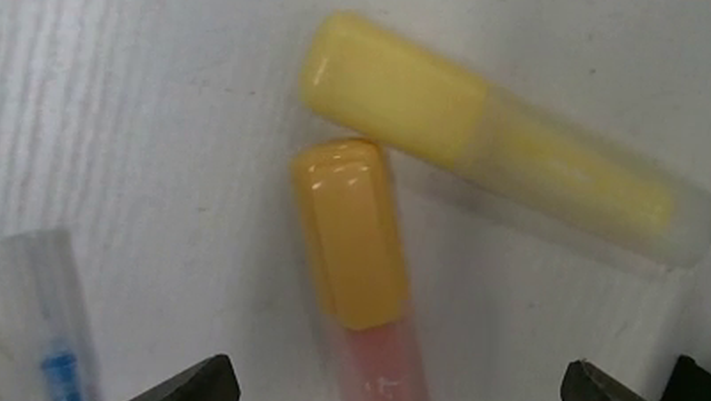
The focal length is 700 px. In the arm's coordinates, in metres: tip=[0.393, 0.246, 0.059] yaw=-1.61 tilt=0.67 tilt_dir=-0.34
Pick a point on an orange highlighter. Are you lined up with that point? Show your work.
Orange highlighter: pixel (341, 178)
Where the gripper would land if lowered straight down: (376, 335)
Gap right in the picture ~ -0.008 m
Gap up in the picture ~ 0.039 m
Picture right, in the arm's axes = (cos(yaw), sin(yaw)) = (cos(-1.61), sin(-1.61)) = (-0.039, -0.999)
Picture up, in the arm's axes = (-sin(yaw), cos(yaw)) = (0.999, -0.039)
Move = gap right * picture right + gap up * picture up = -0.008 * (-0.039, -0.999) + 0.039 * (0.999, -0.039) = (0.039, 0.006) m
Target = tip + move = (0.393, 0.246) + (0.039, 0.006) = (0.432, 0.252) m
Distance to move = sqrt(0.039**2 + 0.006**2) = 0.039 m
Lined up (within 0.02 m)? 0.039 >= 0.02, so no
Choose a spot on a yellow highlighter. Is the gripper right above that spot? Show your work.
Yellow highlighter: pixel (380, 86)
Where the gripper would land if lowered straight down: (376, 335)
Gap right in the picture ~ 0.002 m
Gap up in the picture ~ 0.060 m
Picture right, in the arm's axes = (cos(yaw), sin(yaw)) = (cos(-1.61), sin(-1.61)) = (-0.039, -0.999)
Picture up, in the arm's axes = (-sin(yaw), cos(yaw)) = (0.999, -0.039)
Move = gap right * picture right + gap up * picture up = 0.002 * (-0.039, -0.999) + 0.060 * (0.999, -0.039) = (0.060, -0.004) m
Target = tip + move = (0.393, 0.246) + (0.060, -0.004) = (0.453, 0.242) m
Distance to move = sqrt(0.060**2 + (-0.004)**2) = 0.060 m
Lined up (within 0.02 m)? 0.060 >= 0.02, so no
